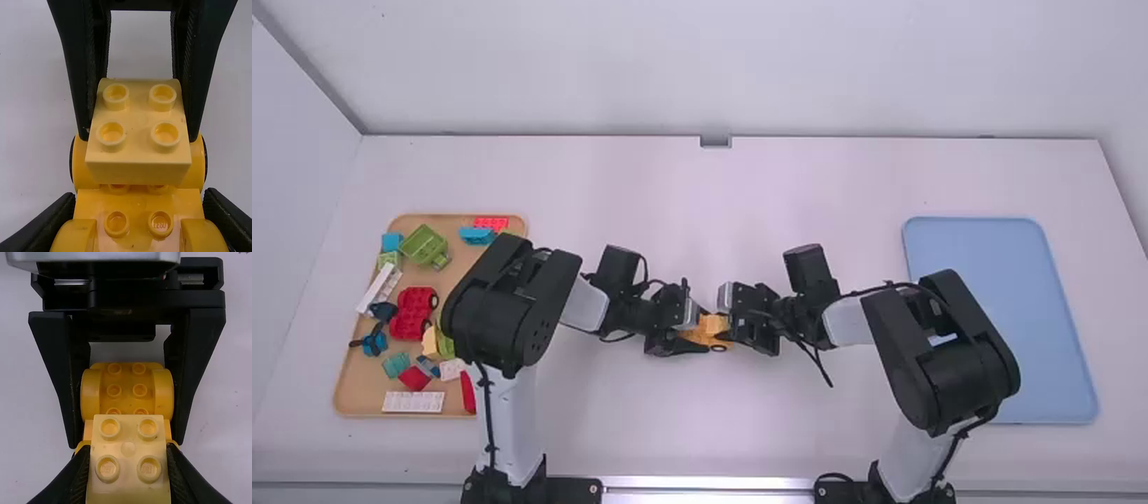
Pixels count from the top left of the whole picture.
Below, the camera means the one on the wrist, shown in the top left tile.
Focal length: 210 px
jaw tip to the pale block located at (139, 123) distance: 4.3 cm
